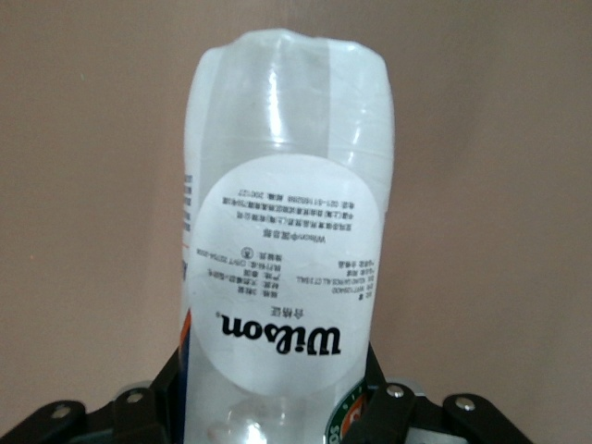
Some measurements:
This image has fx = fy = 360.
depth of the point at (249, 145) ... 4.1in
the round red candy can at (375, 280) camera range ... not in view
the point at (306, 133) camera distance ... 4.1in
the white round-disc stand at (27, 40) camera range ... no white round-disc stand visible
depth of the can at (282, 232) ... 4.1in
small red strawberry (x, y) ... no small red strawberry visible
